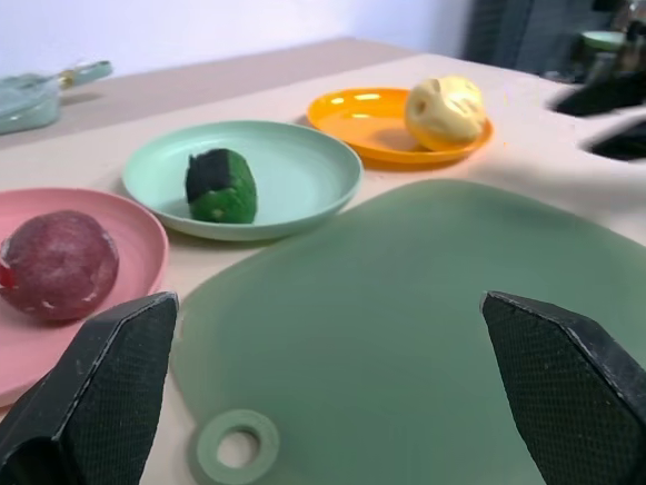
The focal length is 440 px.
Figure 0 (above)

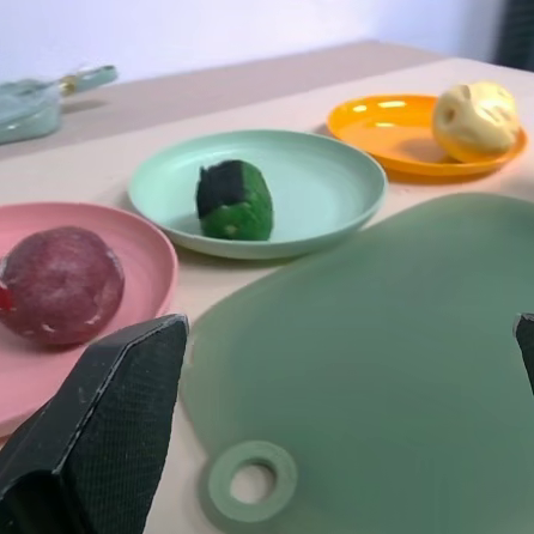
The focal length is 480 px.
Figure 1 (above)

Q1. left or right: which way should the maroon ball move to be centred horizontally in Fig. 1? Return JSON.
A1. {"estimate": "right"}

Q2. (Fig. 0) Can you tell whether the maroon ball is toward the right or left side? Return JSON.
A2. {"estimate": "left"}

